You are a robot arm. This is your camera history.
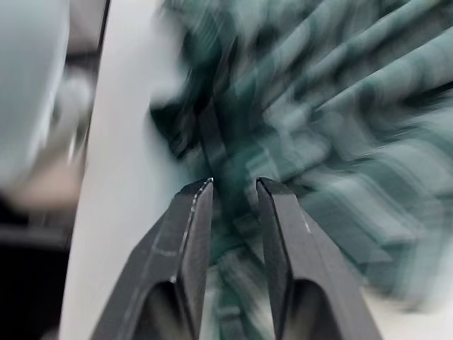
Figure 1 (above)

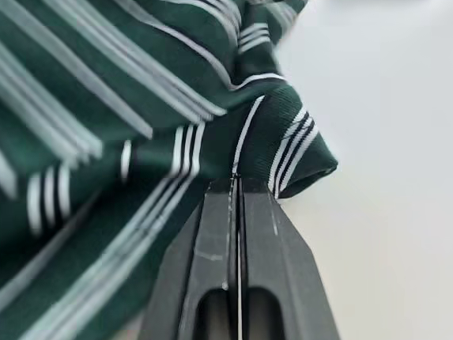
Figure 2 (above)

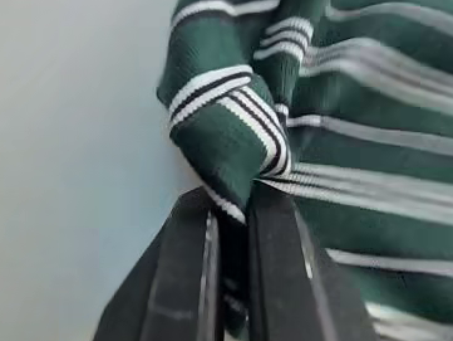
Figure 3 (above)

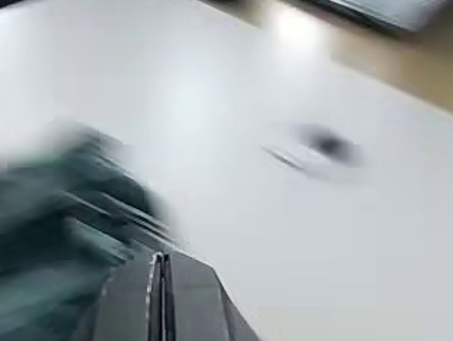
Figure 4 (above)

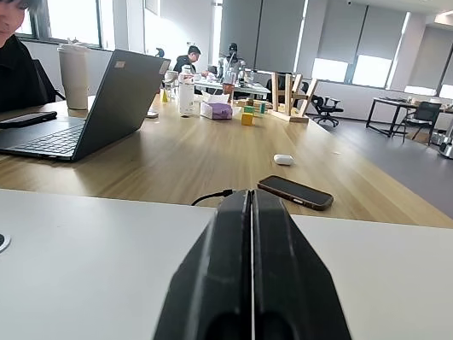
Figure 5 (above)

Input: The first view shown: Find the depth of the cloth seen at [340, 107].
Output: 14.8 cm
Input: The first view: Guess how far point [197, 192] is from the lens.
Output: 7.7 cm
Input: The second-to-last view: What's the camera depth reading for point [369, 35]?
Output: 54.6 cm
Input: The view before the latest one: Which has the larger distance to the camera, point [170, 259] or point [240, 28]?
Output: Point [240, 28]
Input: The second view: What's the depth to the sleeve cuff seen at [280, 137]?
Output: 9.9 cm
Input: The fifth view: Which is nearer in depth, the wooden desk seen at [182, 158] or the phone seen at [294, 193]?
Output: The phone
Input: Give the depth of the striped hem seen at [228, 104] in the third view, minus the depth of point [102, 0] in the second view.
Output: -3.1 cm
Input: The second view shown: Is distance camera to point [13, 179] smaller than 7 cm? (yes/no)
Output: No
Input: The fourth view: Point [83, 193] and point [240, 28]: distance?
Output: 30.3 cm
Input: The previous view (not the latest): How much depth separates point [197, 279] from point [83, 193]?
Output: 13.0 cm
